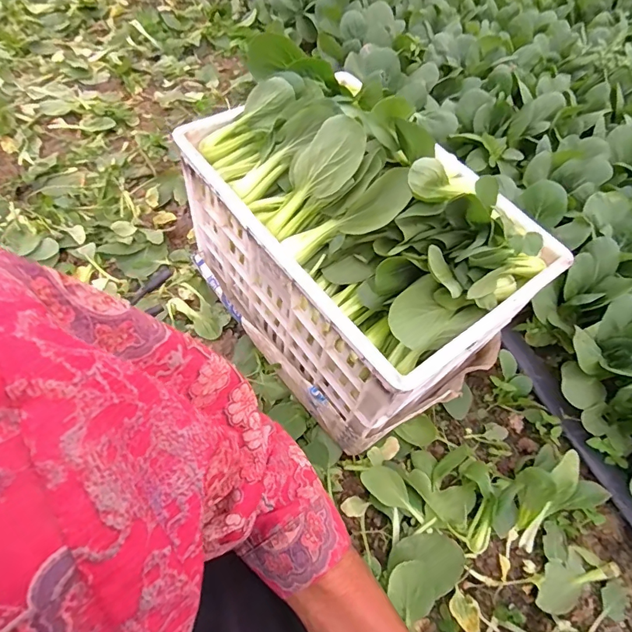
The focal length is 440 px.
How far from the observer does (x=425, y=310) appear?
1.708ft

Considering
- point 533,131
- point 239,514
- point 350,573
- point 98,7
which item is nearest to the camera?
point 239,514

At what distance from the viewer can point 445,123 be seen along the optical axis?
3.403ft

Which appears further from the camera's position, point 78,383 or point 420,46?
point 420,46

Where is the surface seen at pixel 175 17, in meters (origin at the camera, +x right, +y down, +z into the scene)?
(-0.447, -0.948, 1.384)

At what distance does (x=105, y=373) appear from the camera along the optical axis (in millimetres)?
107

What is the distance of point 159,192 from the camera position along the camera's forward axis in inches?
38.81

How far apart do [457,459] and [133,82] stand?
1.240 m

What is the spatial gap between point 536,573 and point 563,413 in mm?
250

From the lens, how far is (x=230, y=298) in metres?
0.839

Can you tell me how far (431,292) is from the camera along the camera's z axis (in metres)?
0.526

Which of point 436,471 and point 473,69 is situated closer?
point 436,471

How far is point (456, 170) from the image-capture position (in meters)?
0.652

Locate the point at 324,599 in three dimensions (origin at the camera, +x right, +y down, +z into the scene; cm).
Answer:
(0.5, 18.0, 27.7)

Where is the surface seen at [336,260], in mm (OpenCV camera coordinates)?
(29, -77, 610)

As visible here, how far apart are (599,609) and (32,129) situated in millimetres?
1468

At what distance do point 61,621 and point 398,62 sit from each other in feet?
4.096

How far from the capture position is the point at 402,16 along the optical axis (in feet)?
4.203

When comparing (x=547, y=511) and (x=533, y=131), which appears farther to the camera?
(x=533, y=131)

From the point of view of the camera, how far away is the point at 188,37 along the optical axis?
1.333m

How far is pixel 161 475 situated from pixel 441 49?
1.389m

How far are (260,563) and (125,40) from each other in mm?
1526

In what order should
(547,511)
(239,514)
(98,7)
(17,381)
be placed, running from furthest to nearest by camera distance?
(98,7) → (547,511) → (239,514) → (17,381)
